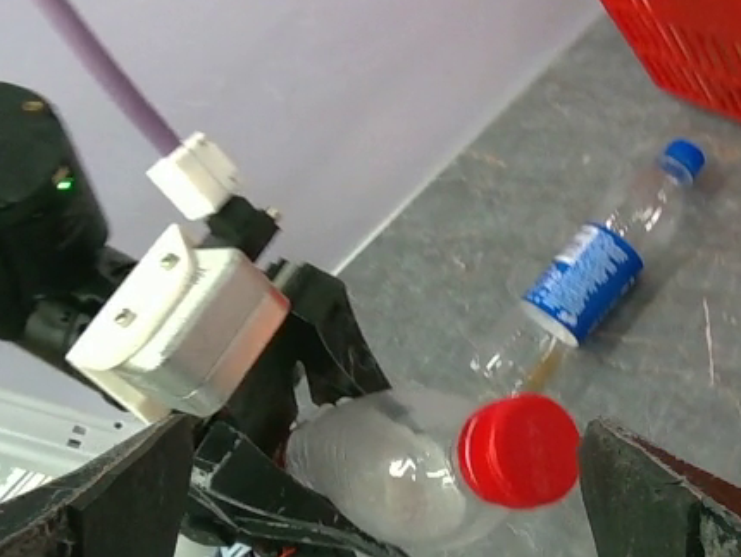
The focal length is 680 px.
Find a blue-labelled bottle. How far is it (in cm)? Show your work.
Pixel: (597, 268)
Endpoints: (566, 246), (621, 296)
Size in the image = sqrt((621 - 566)^2 + (296 - 246)^2) = 74 px
True size: about 5.4 cm
Depth = focal length * true size / size in the image = 680 * 5.4 / 74 = 49.6 cm
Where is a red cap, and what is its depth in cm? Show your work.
Pixel: (521, 444)
Endpoints: (518, 395), (518, 507)
Size in the image = 507 - 395 = 112 px
True size: about 3.0 cm
Depth = focal length * true size / size in the image = 680 * 3.0 / 112 = 18.2 cm
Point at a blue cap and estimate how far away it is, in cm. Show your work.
Pixel: (681, 159)
Endpoints: (665, 148), (701, 172)
Size in the image = sqrt((701 - 665)^2 + (172 - 148)^2) = 43 px
True size: about 3.2 cm
Depth = focal length * true size / size in the image = 680 * 3.2 / 43 = 50.6 cm
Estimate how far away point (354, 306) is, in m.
0.714
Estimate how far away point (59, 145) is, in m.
0.209
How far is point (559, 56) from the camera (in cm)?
71.4
